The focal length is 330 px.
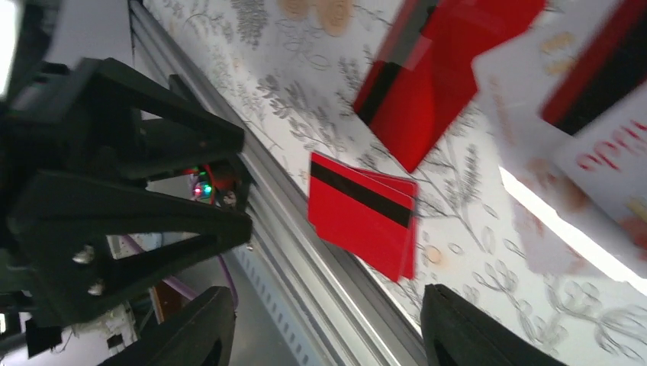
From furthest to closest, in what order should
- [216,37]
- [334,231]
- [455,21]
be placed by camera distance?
[216,37]
[334,231]
[455,21]

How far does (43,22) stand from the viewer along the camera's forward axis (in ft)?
0.38

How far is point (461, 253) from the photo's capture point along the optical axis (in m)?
0.15

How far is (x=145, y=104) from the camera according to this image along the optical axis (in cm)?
16.9

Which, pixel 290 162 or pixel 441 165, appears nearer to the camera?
pixel 441 165

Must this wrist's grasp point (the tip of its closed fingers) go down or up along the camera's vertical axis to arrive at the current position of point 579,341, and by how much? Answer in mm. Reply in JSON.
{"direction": "down", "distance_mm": 24}

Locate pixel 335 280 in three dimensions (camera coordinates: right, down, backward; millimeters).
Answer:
(7, 66, -230)

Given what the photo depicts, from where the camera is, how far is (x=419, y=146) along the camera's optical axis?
6.08 inches

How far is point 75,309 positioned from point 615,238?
0.19m

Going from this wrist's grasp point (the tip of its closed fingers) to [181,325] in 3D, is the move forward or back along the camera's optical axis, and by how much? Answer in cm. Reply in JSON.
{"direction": "back", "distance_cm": 2.8}

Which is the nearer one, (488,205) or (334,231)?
(488,205)

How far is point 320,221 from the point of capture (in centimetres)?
22.9

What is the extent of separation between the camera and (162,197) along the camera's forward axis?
0.405 feet

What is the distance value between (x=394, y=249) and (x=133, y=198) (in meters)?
0.13

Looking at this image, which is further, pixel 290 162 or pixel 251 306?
pixel 251 306

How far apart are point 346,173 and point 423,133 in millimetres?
60

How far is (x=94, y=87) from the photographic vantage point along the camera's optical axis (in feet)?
0.52

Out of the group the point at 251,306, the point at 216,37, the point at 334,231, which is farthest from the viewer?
the point at 251,306

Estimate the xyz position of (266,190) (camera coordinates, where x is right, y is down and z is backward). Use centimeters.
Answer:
(-4.9, 0.4, -27.8)

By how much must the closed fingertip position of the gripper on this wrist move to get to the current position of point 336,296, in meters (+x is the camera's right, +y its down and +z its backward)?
(0.006, 0.045, -0.139)

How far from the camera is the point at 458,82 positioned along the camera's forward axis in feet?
0.44

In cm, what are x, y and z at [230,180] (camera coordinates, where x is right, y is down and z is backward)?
(-8.9, -0.5, -31.0)

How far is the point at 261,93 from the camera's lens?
25.7 cm

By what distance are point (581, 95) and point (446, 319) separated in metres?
0.08

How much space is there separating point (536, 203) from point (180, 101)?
17.4 centimetres

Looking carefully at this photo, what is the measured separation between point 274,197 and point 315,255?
0.06 meters

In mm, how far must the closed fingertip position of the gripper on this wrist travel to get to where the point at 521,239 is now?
82
